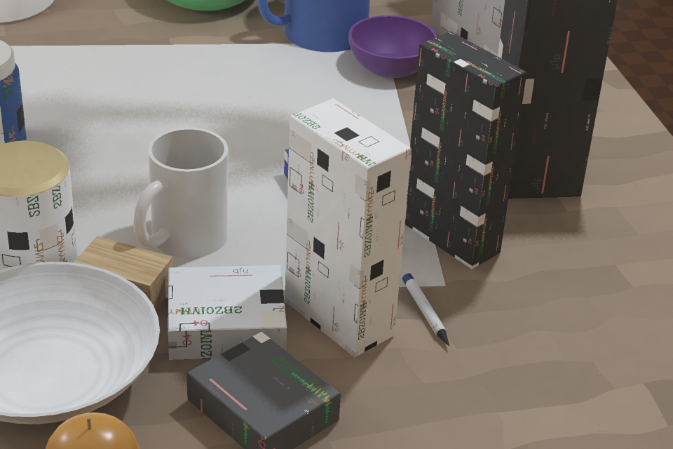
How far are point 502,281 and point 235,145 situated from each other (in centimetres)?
30.4

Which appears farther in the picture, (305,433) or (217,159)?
(217,159)

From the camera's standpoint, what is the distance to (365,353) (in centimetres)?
105.5

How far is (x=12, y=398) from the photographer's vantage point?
3.255ft

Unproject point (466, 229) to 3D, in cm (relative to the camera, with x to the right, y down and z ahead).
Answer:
(10.8, 0.4, 113.0)

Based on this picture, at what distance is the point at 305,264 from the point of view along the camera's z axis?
1.054m

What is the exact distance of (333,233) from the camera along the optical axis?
3.306 ft

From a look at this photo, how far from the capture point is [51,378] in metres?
1.011

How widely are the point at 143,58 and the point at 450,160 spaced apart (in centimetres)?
43.3

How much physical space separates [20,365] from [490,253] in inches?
15.77

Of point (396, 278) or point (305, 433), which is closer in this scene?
point (305, 433)

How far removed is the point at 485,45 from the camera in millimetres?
1402

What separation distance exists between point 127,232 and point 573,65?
0.407m

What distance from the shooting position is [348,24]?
4.662 ft

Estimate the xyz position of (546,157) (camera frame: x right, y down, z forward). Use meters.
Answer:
(0.187, -0.060, 1.209)

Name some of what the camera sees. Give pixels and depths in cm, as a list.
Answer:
- box (345, 224): 99.1 cm

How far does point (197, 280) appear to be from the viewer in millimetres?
1070

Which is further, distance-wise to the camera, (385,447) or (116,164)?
(116,164)
